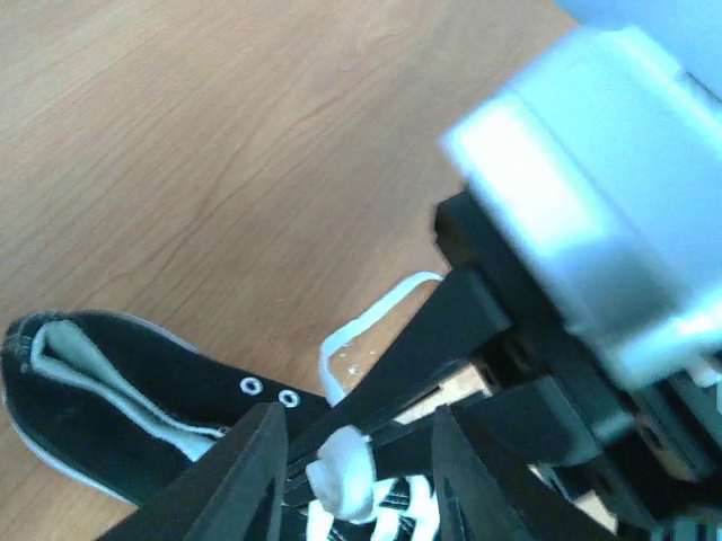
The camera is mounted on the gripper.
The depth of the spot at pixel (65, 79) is 0.249 m.
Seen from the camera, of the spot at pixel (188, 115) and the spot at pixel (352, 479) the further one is the spot at pixel (188, 115).
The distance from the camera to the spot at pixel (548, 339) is 0.101 m.
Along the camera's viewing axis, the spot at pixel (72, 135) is 0.238 m out.
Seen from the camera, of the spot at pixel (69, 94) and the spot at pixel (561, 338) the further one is the spot at pixel (69, 94).
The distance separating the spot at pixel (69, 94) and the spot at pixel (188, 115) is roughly 0.064 m.
